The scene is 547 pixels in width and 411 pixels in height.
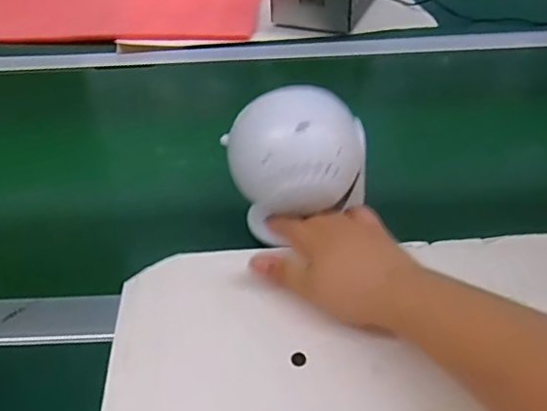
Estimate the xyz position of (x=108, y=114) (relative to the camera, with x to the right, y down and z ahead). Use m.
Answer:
(-0.402, -0.222, 1.303)

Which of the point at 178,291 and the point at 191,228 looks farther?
the point at 191,228

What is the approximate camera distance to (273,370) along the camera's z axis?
391mm

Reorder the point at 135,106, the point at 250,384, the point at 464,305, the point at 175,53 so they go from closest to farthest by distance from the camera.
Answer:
1. the point at 464,305
2. the point at 250,384
3. the point at 175,53
4. the point at 135,106

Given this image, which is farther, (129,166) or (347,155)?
(129,166)

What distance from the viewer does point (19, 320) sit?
1.385ft

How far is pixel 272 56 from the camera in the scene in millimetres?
816

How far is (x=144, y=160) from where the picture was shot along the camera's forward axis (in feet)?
4.49

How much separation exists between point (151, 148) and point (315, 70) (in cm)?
56.2

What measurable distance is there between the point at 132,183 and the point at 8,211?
0.30 meters

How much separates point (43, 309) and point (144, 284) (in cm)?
8.1

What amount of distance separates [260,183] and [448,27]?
0.54 metres

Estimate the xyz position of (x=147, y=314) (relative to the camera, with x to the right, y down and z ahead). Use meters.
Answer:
(-0.095, 0.081, 0.416)

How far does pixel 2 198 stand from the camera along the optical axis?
128.9 centimetres

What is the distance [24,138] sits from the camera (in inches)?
49.54

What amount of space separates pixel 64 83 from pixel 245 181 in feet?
3.16

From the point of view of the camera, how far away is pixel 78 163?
4.366ft

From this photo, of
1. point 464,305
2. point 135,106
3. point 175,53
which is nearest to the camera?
point 464,305

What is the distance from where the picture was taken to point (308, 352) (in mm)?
398

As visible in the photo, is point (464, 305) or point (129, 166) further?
point (129, 166)

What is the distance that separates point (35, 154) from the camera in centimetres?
128.2

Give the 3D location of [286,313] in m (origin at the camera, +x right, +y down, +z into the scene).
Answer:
(0.009, 0.078, 0.413)

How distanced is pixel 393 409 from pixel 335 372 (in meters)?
0.04
